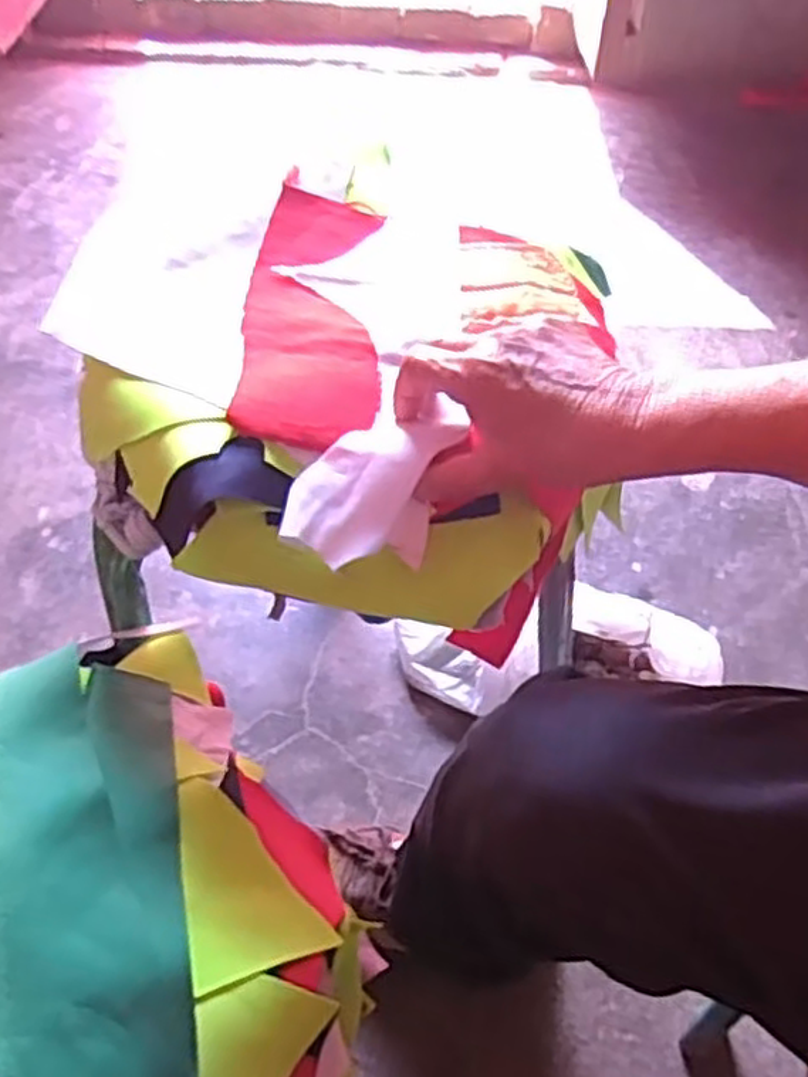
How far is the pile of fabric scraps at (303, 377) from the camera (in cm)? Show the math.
Endpoints: (46, 333), (610, 333)
Actual span ≈ 32.4 cm
Apparent span = 610 - 46 = 564 px
Focal length ≈ 930 px
Depth = focal length × actual span / apparent span = 930 × 32.4 / 564 = 53.4 cm
